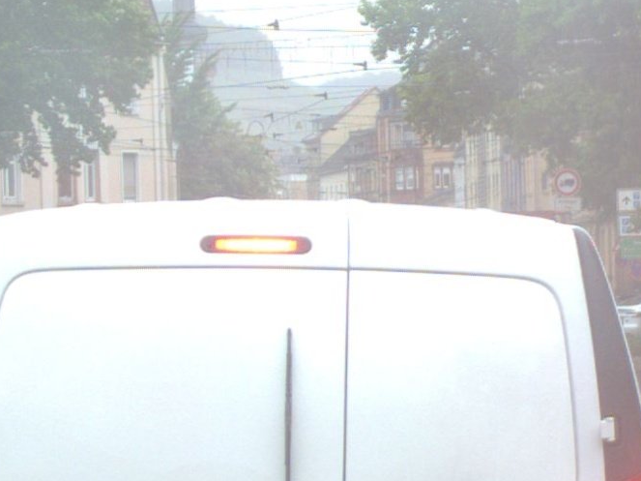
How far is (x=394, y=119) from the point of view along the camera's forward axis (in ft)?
22.6

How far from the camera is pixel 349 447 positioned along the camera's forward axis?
684 cm

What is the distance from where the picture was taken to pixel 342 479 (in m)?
6.82

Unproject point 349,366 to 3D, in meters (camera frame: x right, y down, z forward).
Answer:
(0.06, 0.26, 6.88)

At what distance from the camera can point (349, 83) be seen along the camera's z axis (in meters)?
6.88

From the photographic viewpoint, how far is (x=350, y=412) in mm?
6841

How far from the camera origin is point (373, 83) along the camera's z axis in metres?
6.85

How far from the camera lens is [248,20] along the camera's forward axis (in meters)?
6.92

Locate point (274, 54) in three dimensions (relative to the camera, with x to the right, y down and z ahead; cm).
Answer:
(-9, -38, 681)

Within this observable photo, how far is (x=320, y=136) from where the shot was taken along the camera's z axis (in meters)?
6.83

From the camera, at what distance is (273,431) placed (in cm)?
683

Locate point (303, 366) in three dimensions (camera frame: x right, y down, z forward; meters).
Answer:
(-0.04, 0.26, 6.87)
